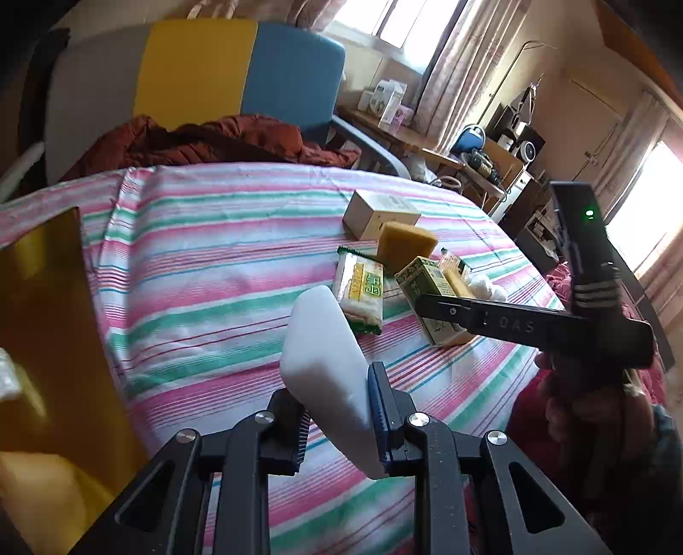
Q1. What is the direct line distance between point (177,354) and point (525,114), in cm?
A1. Roughly 217.7 cm.

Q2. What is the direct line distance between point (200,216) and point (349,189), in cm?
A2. Roughly 27.1 cm.

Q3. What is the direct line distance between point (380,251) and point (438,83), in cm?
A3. Roughly 145.3 cm.

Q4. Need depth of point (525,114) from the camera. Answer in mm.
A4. Roughly 1137 mm.

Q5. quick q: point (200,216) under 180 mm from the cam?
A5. No.

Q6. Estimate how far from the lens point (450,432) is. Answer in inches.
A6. Roughly 2.7 in.

